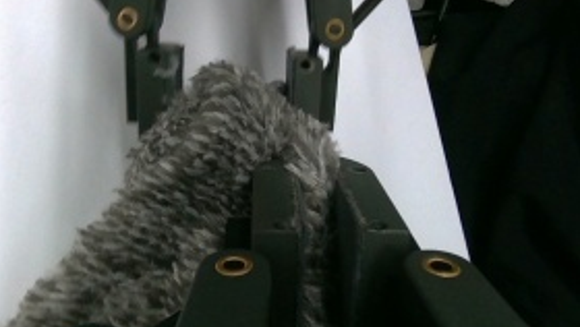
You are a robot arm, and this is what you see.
Query: Tell which is farther away: pixel [427, 226] or the grey fuzzy cloth seen at [181, 195].
Result: Pixel [427, 226]
Query: distance camera pixel [458, 230]
Result: ~0.186 metres
Query: How much distance separates the camera from pixel [75, 23]?
Result: ~0.193 metres
Query: Based on this photo, what's the distance between the grey fuzzy cloth seen at [181, 195] and pixel [427, 226]?
Result: ~0.124 metres
Query: Pixel [272, 187]: more than 0.14 metres from the lens or not? True or false?
Result: False
Query: Can you tell me whether pixel [208, 116] or pixel [574, 108] is closer to the camera?
Result: Pixel [208, 116]
